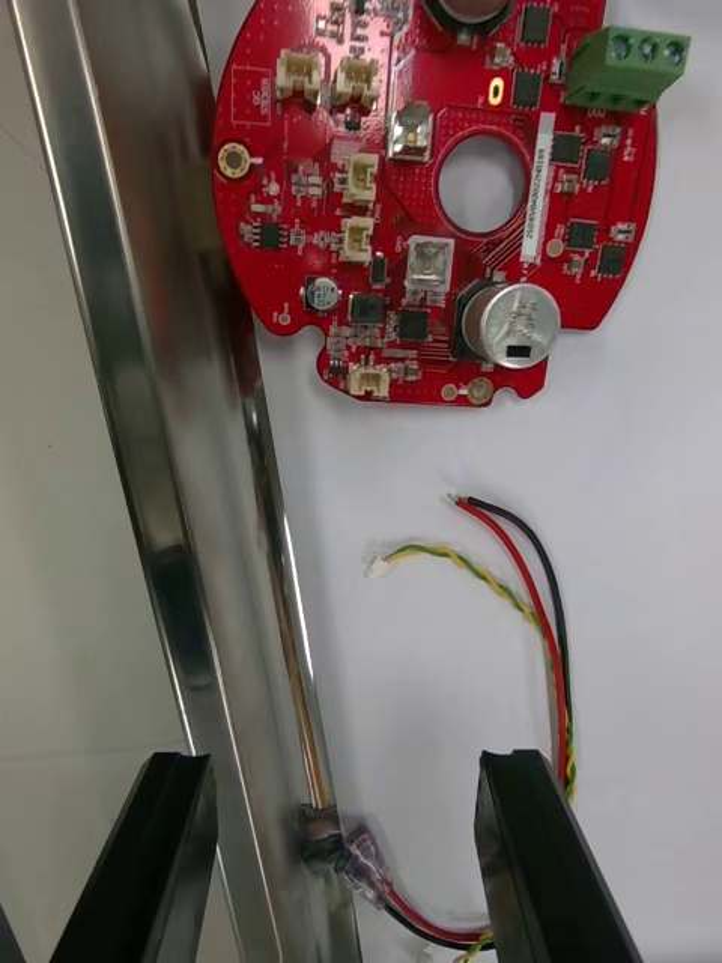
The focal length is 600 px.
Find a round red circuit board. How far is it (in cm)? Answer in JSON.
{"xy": [436, 197], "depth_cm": 11.9}
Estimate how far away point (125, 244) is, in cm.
10.3
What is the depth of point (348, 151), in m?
0.114
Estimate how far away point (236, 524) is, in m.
0.133
